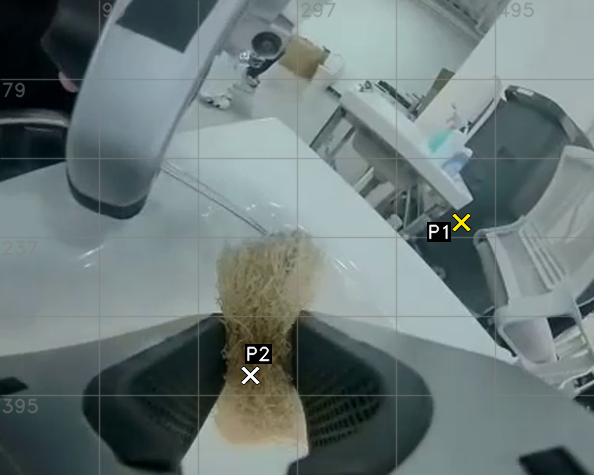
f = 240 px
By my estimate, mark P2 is 10.2 centimetres from the camera.
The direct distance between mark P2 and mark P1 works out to 125.0 centimetres.
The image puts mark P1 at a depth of 105.8 centimetres.
